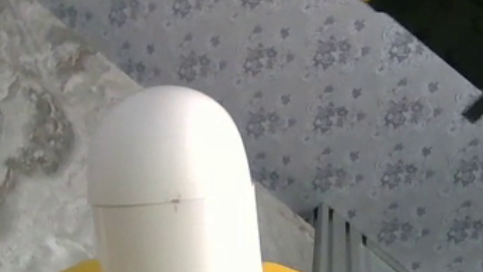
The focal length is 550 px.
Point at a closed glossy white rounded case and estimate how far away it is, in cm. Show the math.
Pixel: (173, 232)
Edge pixels: (100, 264), (258, 240)
Size in the image = √((258 − 100)² + (264 − 240)²) = 160 px
Real size ≈ 2.0 cm
Distance from the camera = focal length × real size ÷ size in the image = 550 × 2.0 ÷ 160 = 6.9 cm
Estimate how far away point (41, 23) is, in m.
0.619
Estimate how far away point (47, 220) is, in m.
0.424
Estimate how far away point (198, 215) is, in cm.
6.3
